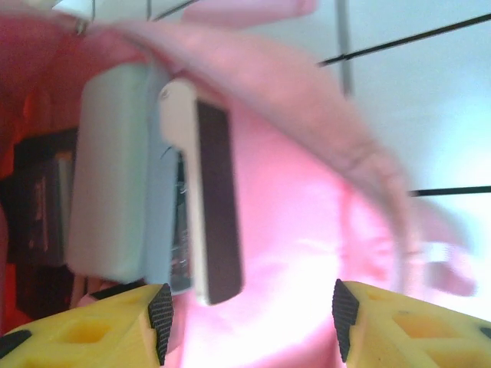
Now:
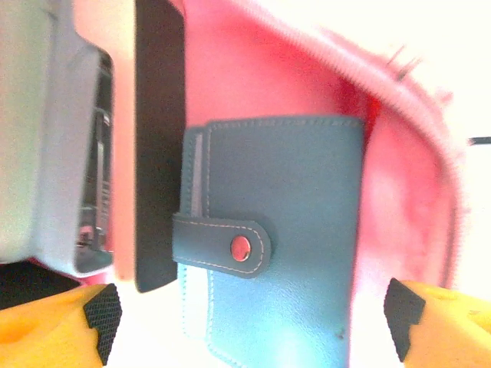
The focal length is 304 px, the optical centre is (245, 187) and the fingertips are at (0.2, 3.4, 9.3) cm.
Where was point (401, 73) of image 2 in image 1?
[357, 160]
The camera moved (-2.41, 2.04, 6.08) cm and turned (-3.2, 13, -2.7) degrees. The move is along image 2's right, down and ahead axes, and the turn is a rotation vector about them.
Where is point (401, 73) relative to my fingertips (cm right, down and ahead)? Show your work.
Match in image 1: (357, 160)
Lens distortion: small
Without the rotation = (357, 160) rotated by (3.2, -13, 2.7) degrees = (285, 148)
Disparity in x = 285 - 401 = -116 px
Pixels from centre = 285 - 245 = 40 px
Depth = (focal length * move right - pixels from centre * move ahead) / disparity = (304 * (-2.41) - 40 * 6.08) / (-116) = (-732.64 - 243.2) / (-116) = -975.84 / (-116) = 8.4 cm
Right of the camera = (x - centre x) * depth / focal length = (401 - 245) * 8.4 / 304 = 4.3 cm
Down from the camera = (y - centre y) * depth / focal length = (73 - 187) * 8.4 / 304 = -3.1 cm
Offset = (right, down, depth) - fingertips = (4.3, -3.1, 8.4) - (0.2, 3.4, 9.3) = (4.1, -6.5, -0.9) cm
Between the fingers? no
